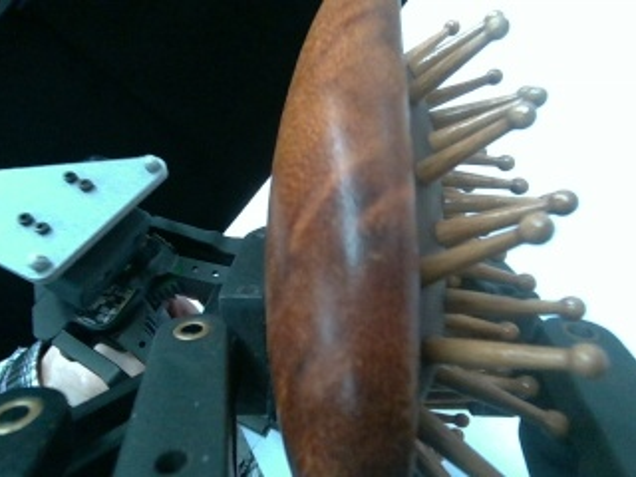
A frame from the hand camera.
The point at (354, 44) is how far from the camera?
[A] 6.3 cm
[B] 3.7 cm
A
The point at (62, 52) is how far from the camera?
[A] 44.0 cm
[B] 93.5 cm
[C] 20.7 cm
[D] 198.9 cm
B
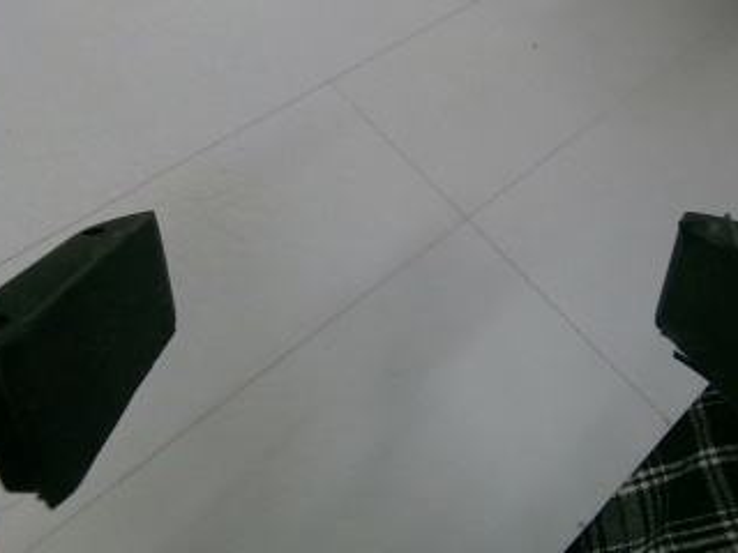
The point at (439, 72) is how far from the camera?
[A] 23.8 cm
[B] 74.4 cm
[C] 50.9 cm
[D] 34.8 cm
A
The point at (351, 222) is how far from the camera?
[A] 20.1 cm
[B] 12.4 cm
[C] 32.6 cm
A
